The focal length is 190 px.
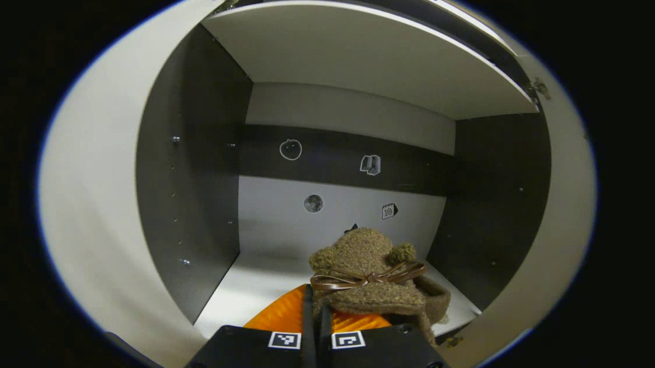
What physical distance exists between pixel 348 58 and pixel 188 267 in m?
0.39

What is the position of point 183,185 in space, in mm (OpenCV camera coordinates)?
(-163, -2, 167)

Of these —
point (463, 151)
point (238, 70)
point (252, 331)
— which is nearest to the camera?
point (252, 331)

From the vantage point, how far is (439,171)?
391 mm

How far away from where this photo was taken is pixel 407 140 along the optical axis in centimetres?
37.3

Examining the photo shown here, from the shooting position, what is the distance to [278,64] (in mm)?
239

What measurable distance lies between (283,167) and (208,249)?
0.23m

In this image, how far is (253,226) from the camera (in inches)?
15.12

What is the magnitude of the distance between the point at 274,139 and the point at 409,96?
0.962 ft

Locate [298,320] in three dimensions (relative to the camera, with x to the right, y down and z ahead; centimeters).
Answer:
(-1.5, 8.5, 7.6)

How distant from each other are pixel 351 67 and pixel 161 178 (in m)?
0.30

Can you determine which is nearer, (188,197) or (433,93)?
(188,197)

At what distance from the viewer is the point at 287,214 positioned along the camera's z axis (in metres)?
0.39

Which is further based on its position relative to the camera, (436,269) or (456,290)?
(436,269)

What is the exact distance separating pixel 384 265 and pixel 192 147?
0.24 metres

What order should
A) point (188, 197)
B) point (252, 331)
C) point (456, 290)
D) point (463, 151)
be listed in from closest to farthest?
point (252, 331) < point (188, 197) < point (456, 290) < point (463, 151)

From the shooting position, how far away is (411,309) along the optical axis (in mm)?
87

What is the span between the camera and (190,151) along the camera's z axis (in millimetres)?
172

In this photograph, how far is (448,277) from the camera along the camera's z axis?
1.072 feet

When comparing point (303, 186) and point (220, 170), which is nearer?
point (220, 170)

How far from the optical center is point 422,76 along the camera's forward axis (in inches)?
8.54

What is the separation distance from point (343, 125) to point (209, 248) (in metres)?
0.35

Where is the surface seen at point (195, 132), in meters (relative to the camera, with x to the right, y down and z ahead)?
(-0.155, -0.075, 0.175)
